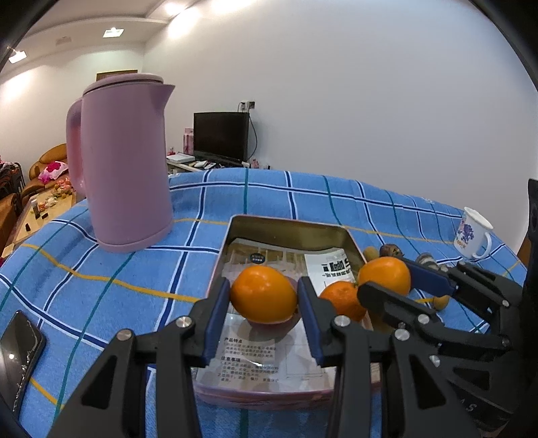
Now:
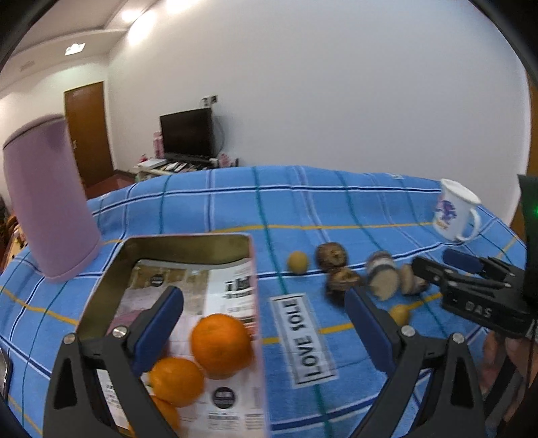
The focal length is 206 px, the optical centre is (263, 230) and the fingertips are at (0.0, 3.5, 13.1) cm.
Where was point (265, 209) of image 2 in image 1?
[336, 212]
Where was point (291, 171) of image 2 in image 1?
[353, 184]
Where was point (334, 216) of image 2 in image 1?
[386, 225]
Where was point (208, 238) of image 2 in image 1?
[311, 226]
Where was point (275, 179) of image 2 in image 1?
[342, 189]
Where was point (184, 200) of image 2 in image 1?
[267, 193]
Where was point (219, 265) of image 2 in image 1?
[312, 251]
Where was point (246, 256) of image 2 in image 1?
[335, 246]
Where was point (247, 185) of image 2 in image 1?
[321, 190]
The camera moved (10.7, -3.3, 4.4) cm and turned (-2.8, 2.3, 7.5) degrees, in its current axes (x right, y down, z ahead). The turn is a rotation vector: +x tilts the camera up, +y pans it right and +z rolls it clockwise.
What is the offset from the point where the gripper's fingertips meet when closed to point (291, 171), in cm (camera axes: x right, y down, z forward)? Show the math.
In image 1: (353, 184)
Lens distortion: too large to triangulate
Estimated depth ≈ 34.9 cm
Right of the camera ≈ 4.9 cm
Down from the camera ≈ -10.4 cm
From the fingertips = (right, down, depth) - fingertips = (4.9, -10.4, 34.9) - (0.0, 3.5, 13.1) = (4.9, -13.9, 21.8) cm
Between the fingers? no
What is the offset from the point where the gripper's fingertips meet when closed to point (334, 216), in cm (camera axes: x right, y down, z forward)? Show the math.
In image 1: (386, 225)
Lens distortion: too large to triangulate
Estimated depth ≈ 31.6 cm
Right of the camera ≈ 11.4 cm
Down from the camera ≈ -2.3 cm
From the fingertips = (right, down, depth) - fingertips = (11.4, -2.3, 31.6) - (0.0, 3.5, 13.1) = (11.4, -5.8, 18.5) cm
Between the fingers? no
